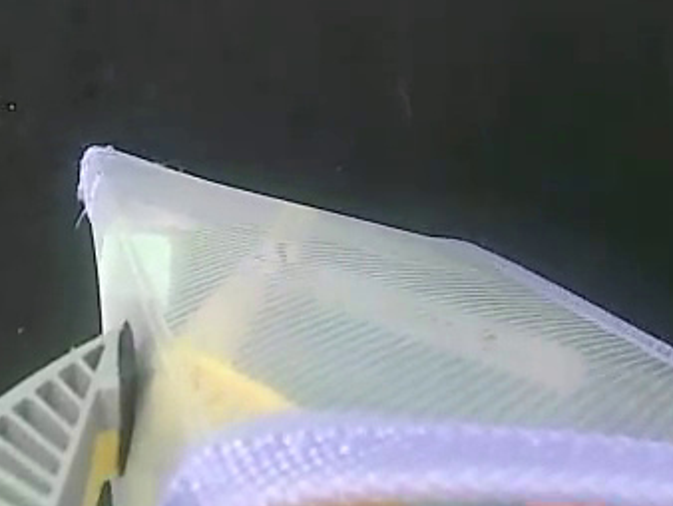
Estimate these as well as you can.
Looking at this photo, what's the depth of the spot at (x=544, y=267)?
Maybe 31.1 cm.
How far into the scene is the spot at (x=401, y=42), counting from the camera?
The depth is 30.0 cm.
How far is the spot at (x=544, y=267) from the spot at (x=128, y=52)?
roughly 15.4 cm
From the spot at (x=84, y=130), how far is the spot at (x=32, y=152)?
Close to 1.7 cm.
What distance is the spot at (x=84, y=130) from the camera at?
I'd estimate 27.4 cm.
